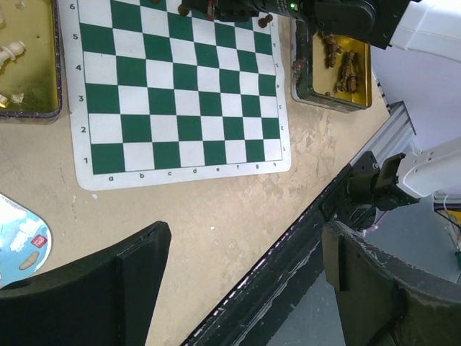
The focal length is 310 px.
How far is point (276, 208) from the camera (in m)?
0.537
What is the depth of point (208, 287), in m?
0.456
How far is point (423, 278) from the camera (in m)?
0.082
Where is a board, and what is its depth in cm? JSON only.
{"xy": [175, 77], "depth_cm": 43.7}
